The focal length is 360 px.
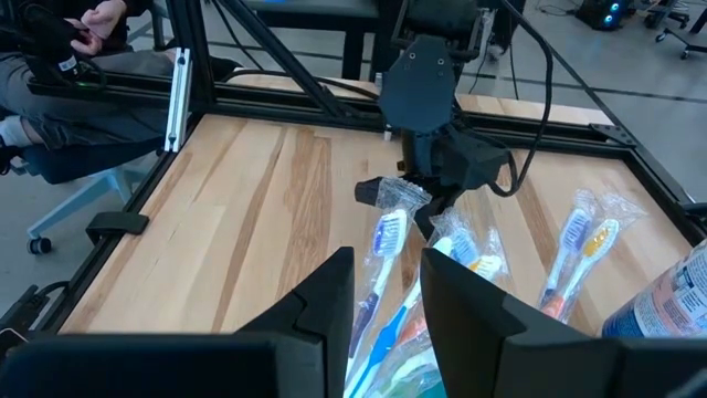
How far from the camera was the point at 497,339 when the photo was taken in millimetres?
58

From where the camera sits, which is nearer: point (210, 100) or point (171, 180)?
point (171, 180)

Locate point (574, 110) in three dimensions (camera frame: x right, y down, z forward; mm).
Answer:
(446, -181, 716)

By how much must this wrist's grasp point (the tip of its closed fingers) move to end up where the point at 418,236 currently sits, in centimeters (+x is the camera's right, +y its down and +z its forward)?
(7.1, 2.7, 34.1)

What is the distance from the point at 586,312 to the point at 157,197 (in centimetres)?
52.3

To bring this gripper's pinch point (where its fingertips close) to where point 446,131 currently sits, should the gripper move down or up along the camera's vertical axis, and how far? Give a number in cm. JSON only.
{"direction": "up", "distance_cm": 8.8}

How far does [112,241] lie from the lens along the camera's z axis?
395 mm

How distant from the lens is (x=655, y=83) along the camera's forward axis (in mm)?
3176

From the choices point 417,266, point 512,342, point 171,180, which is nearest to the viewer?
point 512,342

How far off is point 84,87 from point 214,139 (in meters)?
0.245

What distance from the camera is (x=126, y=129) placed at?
93.8cm

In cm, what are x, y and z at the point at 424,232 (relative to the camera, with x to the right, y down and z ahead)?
(8.3, 3.9, 42.0)

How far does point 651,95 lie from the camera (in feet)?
9.762

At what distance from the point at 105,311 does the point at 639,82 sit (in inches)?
161.51

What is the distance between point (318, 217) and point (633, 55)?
452.0 cm

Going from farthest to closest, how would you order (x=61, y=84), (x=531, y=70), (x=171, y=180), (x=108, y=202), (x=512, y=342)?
(x=531, y=70)
(x=108, y=202)
(x=61, y=84)
(x=171, y=180)
(x=512, y=342)

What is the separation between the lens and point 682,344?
0.035m

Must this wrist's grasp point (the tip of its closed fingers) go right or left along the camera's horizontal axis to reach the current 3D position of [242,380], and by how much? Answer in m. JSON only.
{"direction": "left", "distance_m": 0.022}

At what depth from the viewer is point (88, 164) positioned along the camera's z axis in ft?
3.265

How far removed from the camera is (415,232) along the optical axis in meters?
0.455

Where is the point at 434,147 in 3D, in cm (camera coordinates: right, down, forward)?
(8.1, -5.2, 35.8)

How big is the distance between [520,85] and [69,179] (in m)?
2.997

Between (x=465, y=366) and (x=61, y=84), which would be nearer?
(x=465, y=366)

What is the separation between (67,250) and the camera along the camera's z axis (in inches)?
51.21

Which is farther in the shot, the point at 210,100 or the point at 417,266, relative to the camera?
the point at 210,100

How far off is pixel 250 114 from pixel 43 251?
3.976 feet

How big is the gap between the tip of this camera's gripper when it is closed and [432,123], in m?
0.208
